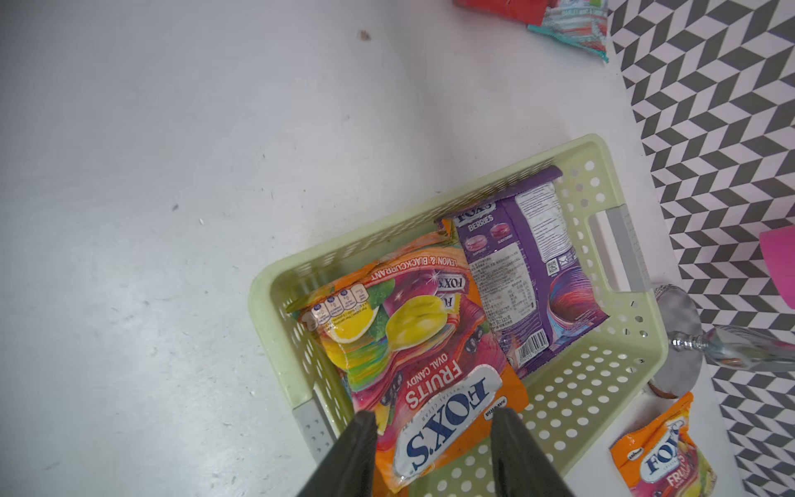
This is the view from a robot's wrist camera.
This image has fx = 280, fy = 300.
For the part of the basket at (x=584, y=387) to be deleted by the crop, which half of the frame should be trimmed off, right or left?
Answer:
Right.
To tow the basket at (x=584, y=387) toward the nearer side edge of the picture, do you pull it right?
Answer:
Yes.
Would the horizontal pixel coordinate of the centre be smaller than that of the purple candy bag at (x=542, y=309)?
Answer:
Yes.
